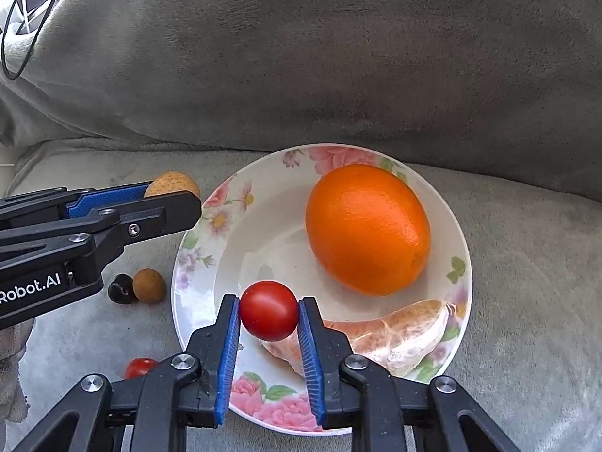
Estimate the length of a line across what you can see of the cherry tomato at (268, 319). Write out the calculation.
Physical span ≈ 2.5 cm
Edge pixels: (266, 280), (270, 342)
Apparent span = √((270 − 266)² + (342 − 280)²) = 62 px
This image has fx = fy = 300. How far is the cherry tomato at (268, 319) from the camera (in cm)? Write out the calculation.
Depth = focal length × physical span / apparent span = 300 × 2.5 / 62 = 12.1 cm
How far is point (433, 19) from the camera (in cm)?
10.3
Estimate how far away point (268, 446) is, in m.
0.153
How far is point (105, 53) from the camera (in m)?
0.162
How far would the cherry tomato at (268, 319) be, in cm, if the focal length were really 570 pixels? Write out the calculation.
Depth = focal length × physical span / apparent span = 570 × 2.5 / 62 = 23.0 cm
